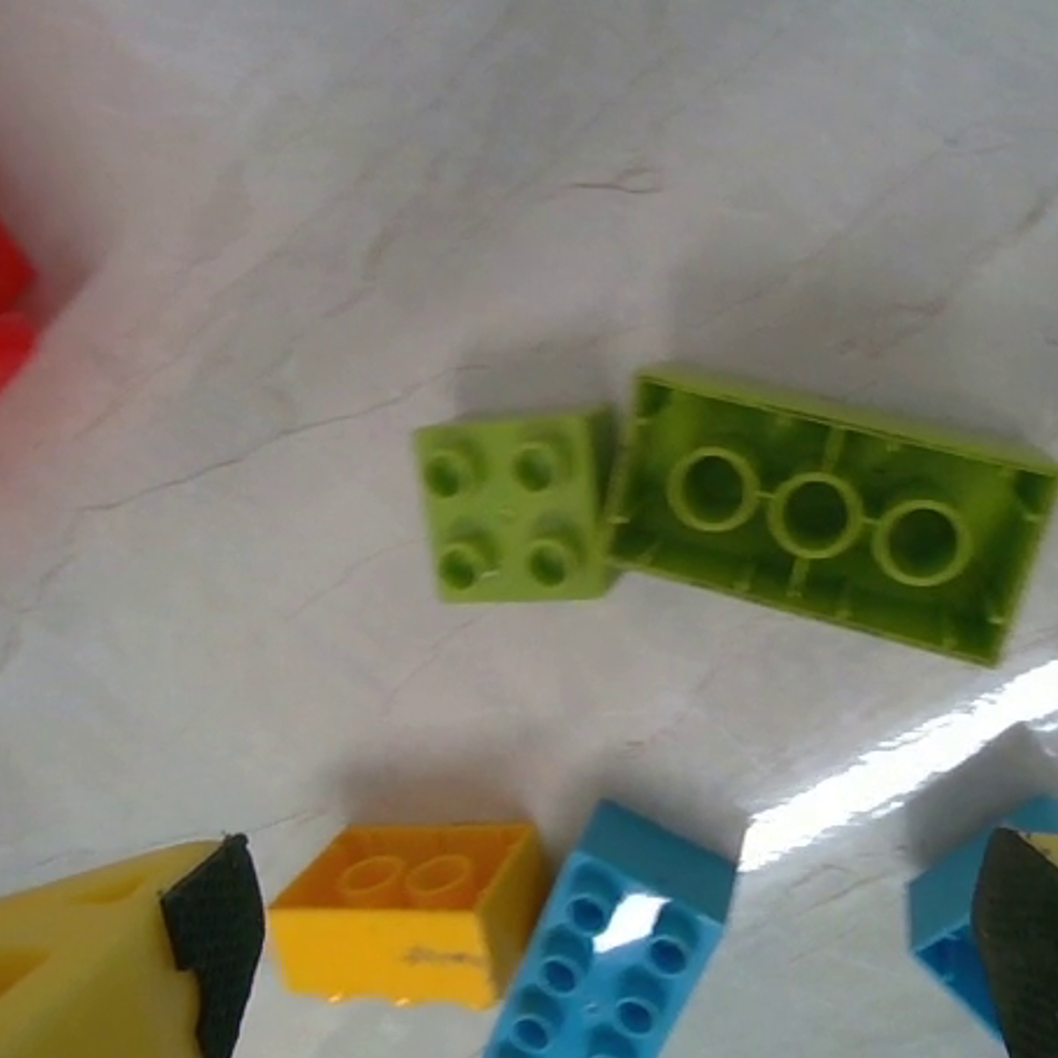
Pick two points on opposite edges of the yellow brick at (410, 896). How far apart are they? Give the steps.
Actual span: about 3.7 cm
Edges: (410, 826), (410, 1003)
Apparent span = 1003 - 826 = 177 px
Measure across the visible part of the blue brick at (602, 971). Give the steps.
Actual span: about 3.2 cm
Edges: (530, 940), (683, 1007)
Apparent span = sqrt((683 - 530)^2 + (1007 - 940)^2) = 167 px
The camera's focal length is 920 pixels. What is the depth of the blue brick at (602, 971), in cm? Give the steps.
Distance from the camera = focal length * actual span / apparent span = 920 * 3.2 / 167 = 17.6 cm
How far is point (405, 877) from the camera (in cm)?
18.5
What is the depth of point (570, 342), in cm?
16.5
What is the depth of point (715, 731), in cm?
17.6
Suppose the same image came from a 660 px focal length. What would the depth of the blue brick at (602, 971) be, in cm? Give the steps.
Distance from the camera = focal length * actual span / apparent span = 660 * 3.2 / 167 = 12.6 cm
